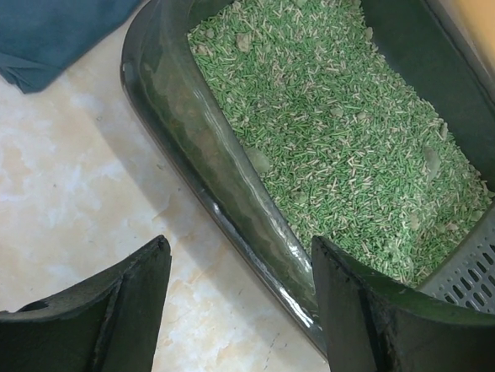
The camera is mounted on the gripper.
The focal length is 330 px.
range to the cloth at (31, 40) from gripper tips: 8.7 inches.
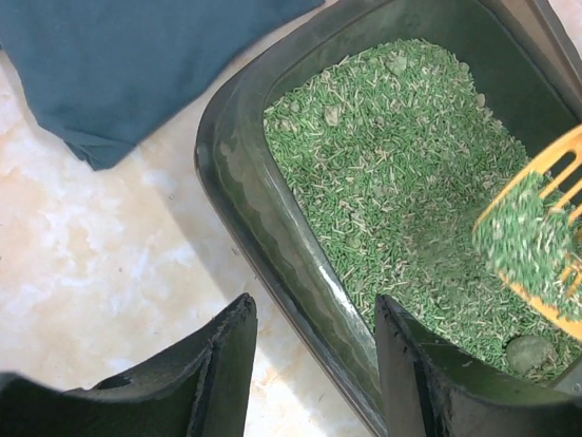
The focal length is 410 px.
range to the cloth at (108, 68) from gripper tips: 9.5 inches.
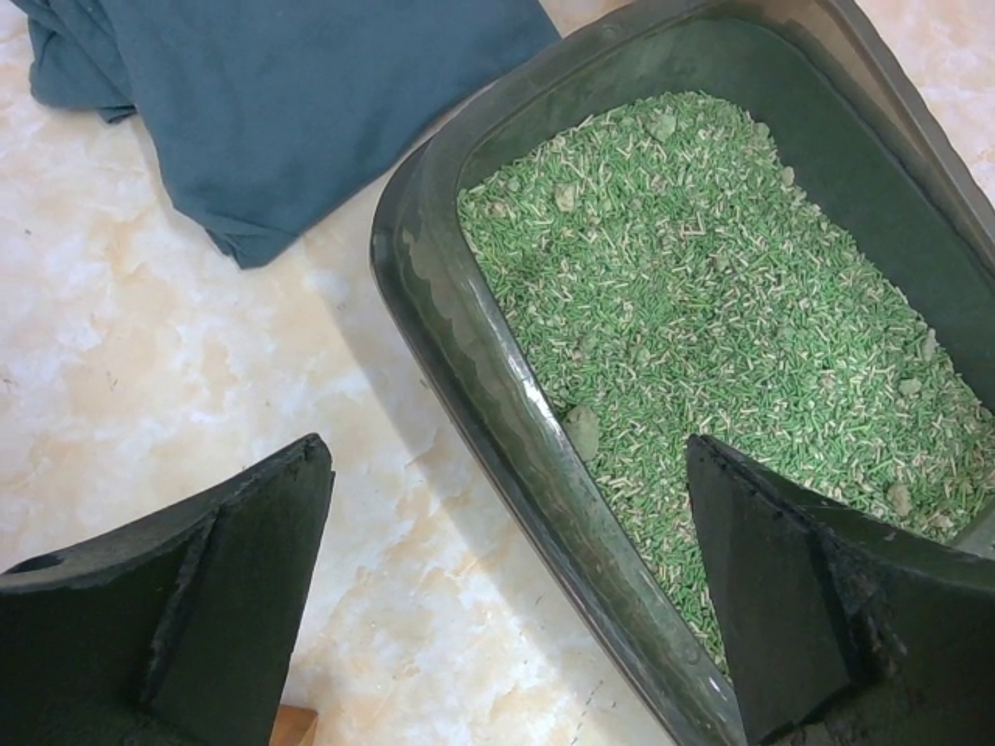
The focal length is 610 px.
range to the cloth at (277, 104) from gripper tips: 10.1 inches.
